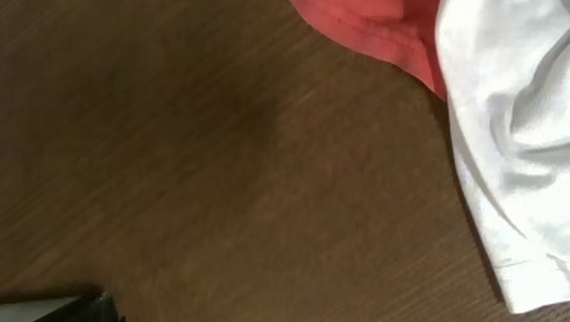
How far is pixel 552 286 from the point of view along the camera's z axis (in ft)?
0.638

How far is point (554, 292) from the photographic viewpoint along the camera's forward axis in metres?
0.195

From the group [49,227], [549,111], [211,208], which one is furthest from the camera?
[49,227]

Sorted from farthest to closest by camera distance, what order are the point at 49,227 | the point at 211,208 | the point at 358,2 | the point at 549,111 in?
the point at 49,227
the point at 211,208
the point at 358,2
the point at 549,111

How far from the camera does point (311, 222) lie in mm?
225

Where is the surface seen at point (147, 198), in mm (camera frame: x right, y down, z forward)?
(-64, 17, 245)

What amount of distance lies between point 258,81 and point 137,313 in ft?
0.410

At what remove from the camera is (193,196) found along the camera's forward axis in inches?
9.42

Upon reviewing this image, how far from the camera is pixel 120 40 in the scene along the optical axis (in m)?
0.247

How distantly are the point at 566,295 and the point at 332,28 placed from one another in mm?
152

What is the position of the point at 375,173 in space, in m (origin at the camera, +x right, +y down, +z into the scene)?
(0.041, 0.006, 0.217)

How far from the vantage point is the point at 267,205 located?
230 millimetres

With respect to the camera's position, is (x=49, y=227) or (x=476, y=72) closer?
(x=476, y=72)

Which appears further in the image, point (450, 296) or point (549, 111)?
point (450, 296)

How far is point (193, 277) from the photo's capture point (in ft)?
0.789

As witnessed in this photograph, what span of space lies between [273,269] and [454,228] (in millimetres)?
84

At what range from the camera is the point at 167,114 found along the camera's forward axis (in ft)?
0.792

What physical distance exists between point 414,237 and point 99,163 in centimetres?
15.4

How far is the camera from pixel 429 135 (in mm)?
210

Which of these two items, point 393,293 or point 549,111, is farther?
point 393,293

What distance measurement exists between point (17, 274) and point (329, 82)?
0.182 meters

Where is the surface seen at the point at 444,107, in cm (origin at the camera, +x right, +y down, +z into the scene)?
(7.0, -2.4, 20.8)

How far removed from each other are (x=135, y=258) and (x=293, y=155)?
0.092 metres
